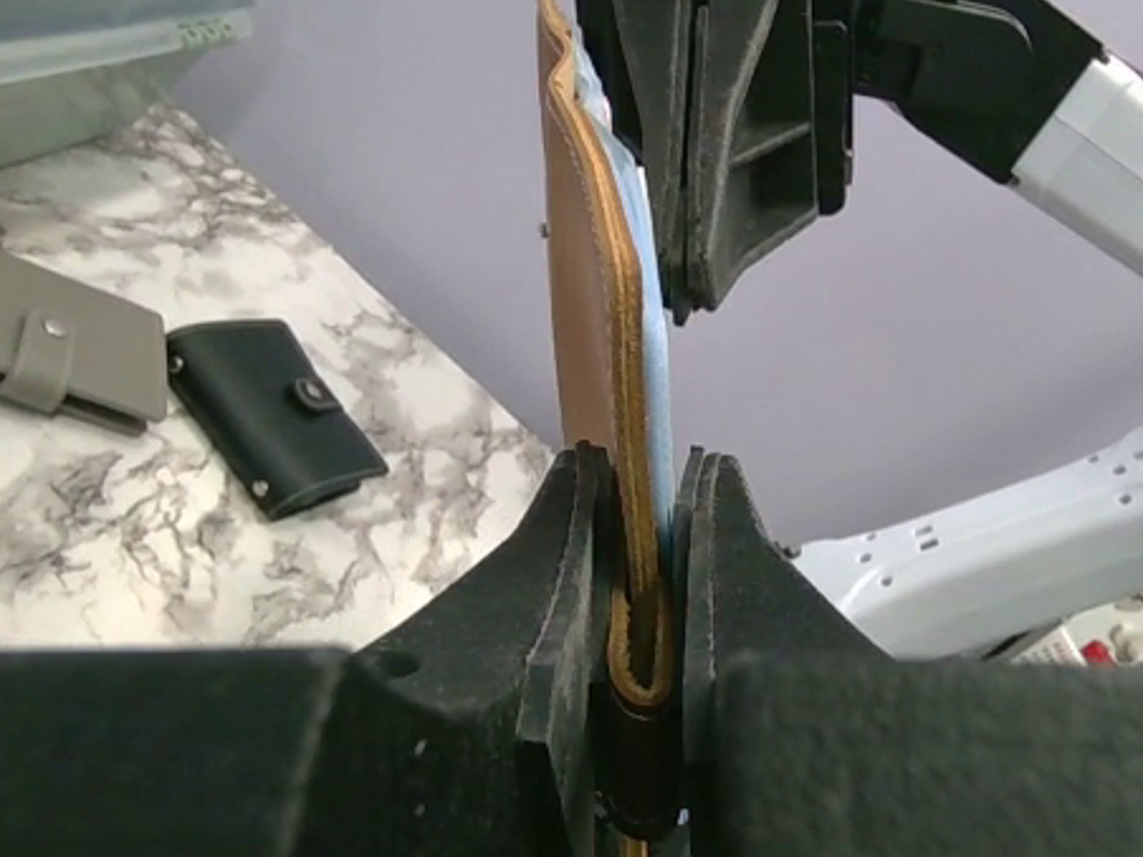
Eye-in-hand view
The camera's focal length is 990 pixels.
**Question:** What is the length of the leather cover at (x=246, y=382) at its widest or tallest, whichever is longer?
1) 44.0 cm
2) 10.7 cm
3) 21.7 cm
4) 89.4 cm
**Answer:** 2

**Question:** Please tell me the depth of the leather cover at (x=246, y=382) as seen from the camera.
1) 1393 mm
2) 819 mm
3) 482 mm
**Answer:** 3

